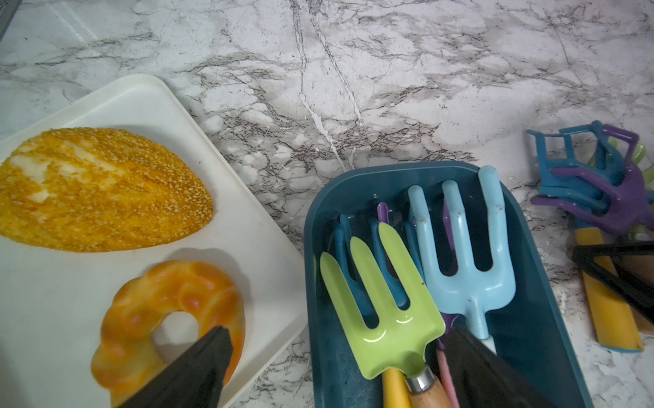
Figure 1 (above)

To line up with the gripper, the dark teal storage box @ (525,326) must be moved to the left in this image.
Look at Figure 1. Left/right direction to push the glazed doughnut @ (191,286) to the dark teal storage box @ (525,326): right.
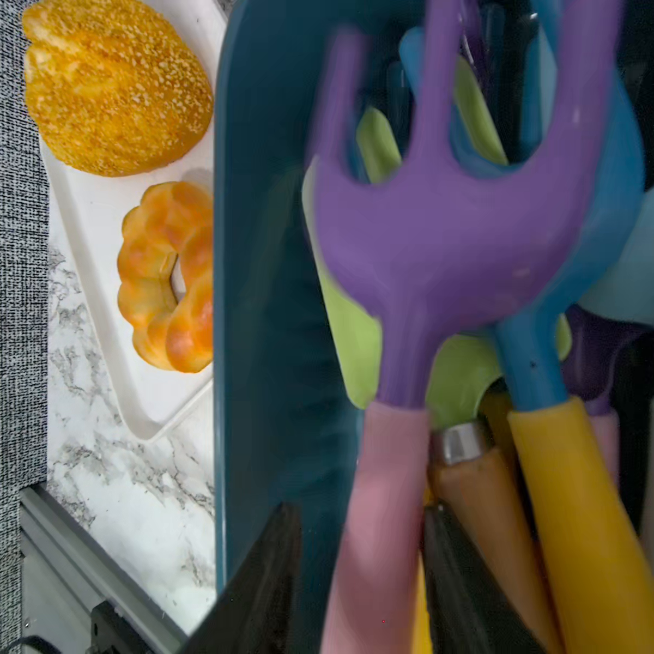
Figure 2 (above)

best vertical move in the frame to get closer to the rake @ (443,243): up
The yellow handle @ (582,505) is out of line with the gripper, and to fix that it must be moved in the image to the left.
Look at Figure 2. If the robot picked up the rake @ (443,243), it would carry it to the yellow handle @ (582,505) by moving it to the right in the frame.
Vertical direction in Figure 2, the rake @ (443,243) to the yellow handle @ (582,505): down.
